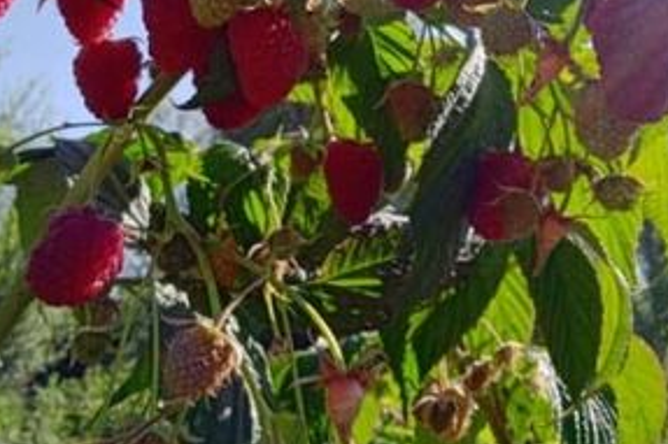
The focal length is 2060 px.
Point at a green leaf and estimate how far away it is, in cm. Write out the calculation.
Pixel: (455, 168)
Opposite edges: (410, 301), (489, 63)
Size in the image = √((489 - 410)² + (301 - 63)²) = 251 px
True size ≈ 5.4 cm
Depth = focal length × true size / size in the image = 2060 × 5.4 / 251 = 44.3 cm
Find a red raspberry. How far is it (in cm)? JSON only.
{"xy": [648, 49], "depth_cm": 41.3}
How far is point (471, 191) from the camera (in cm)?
44.0
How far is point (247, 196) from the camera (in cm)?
50.8
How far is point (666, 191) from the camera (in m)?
0.501
